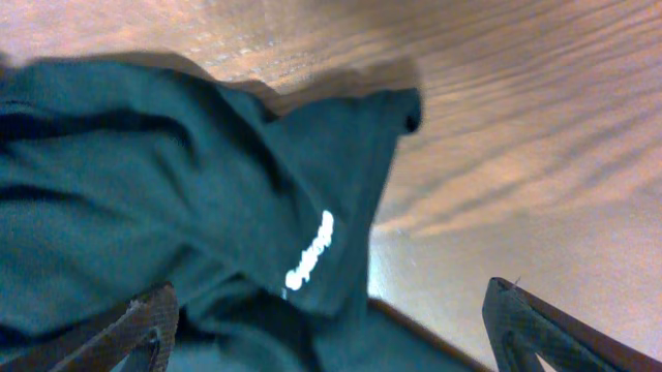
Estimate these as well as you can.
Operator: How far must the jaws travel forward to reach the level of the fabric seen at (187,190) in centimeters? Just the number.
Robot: 11.9
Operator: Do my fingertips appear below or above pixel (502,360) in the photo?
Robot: above
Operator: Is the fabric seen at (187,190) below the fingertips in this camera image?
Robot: no
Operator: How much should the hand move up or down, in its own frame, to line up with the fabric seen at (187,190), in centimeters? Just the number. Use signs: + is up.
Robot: -2.0
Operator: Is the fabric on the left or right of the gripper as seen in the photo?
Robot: left
